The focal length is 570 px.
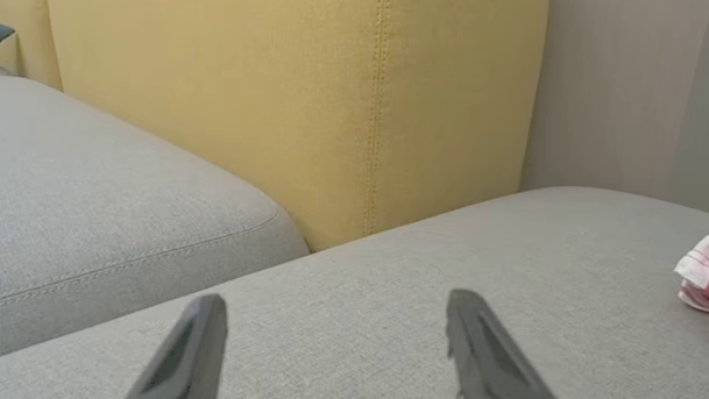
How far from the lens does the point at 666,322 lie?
0.34m

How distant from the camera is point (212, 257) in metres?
0.55

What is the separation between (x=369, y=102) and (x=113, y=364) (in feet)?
1.27

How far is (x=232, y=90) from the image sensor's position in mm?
759

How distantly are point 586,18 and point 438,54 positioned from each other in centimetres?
23.8

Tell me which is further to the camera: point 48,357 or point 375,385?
point 48,357

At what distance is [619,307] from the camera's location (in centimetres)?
35.7

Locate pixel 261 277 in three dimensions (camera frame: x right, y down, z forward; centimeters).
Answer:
(-6.7, 5.6, 40.4)

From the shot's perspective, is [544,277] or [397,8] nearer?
[544,277]

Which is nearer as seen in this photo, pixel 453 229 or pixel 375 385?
pixel 375 385

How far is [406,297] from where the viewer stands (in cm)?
35.9

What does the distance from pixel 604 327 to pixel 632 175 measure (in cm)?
44.3

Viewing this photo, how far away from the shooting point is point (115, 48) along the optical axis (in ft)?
3.48

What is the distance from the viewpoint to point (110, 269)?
1.614 feet

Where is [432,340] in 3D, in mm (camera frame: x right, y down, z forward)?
(43, 78, 312)

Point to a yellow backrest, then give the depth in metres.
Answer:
[299, 50], 0.641 metres

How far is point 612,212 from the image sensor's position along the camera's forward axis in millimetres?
556

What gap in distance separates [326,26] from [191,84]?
31.8cm
